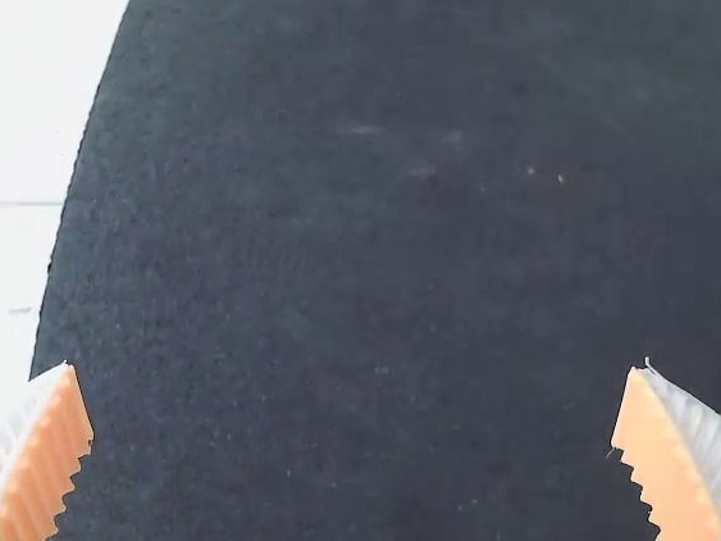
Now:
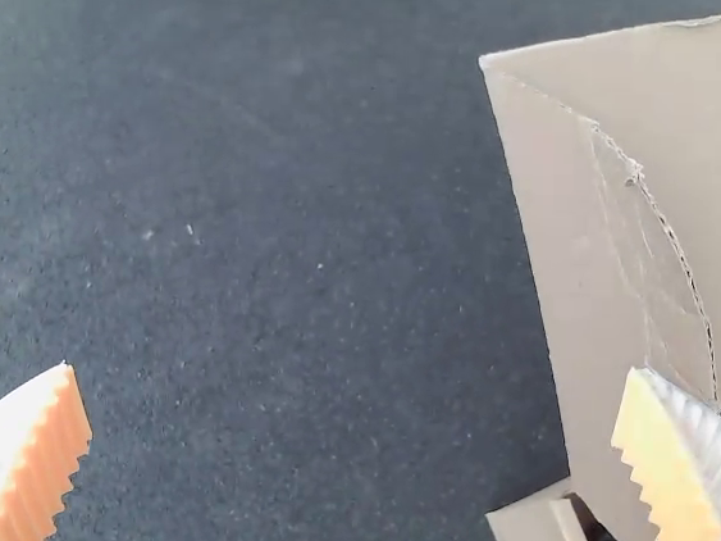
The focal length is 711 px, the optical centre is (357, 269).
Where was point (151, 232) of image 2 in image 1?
[534, 169]
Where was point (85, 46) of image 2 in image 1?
[491, 21]
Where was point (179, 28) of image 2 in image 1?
[564, 38]
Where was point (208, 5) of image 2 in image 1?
[584, 30]
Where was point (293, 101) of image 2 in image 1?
[638, 121]
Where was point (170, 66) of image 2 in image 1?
[557, 62]
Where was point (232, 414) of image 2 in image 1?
[567, 307]
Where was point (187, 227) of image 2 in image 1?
[559, 175]
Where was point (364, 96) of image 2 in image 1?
[681, 135]
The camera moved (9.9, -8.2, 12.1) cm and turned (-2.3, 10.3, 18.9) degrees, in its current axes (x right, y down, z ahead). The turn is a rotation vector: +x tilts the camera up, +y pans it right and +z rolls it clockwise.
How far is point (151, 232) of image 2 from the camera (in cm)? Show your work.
In image 1: (534, 169)
Lens distortion: too large to triangulate
Estimated depth ≈ 31.0 cm
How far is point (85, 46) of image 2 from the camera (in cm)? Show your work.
In image 1: (491, 21)
Lens distortion: too large to triangulate
Estimated depth ≈ 35.2 cm
